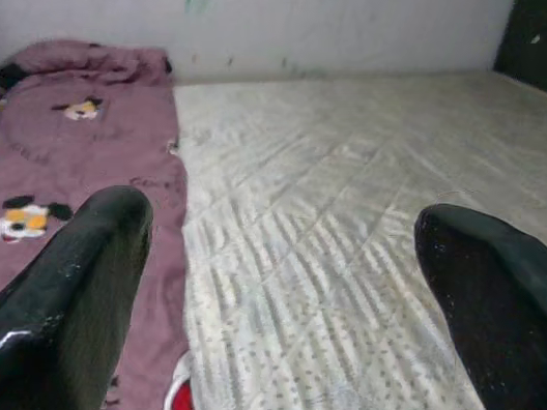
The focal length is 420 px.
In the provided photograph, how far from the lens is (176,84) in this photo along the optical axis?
1.348 m

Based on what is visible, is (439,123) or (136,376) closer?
(136,376)

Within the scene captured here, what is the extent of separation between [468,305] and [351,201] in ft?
2.475

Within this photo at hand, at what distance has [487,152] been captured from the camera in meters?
1.047

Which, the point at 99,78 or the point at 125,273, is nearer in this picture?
the point at 125,273

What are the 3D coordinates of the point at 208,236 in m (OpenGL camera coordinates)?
(-0.111, -0.054, -0.714)

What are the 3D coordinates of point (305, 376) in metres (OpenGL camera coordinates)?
(0.037, -0.205, -0.511)

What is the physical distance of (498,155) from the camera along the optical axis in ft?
3.413

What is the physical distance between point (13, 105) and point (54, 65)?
0.172 metres

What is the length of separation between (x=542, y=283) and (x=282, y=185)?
2.612 ft

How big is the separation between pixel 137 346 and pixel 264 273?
0.223m

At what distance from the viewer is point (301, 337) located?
1.830 ft

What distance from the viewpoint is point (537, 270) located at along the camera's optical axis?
2.69 inches

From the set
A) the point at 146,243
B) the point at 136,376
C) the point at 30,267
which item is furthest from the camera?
the point at 136,376

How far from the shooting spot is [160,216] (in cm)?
71.1

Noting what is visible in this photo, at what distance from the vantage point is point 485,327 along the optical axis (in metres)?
0.077

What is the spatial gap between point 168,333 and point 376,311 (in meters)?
0.287

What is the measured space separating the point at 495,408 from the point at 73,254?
0.076 meters

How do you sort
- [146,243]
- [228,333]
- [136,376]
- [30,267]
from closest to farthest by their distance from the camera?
[30,267], [146,243], [136,376], [228,333]

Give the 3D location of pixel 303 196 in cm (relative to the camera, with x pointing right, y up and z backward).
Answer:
(5.7, 1.7, -83.5)

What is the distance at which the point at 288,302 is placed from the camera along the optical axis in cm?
60.5

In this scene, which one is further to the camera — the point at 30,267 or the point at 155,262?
the point at 155,262

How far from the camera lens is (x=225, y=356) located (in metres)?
0.525
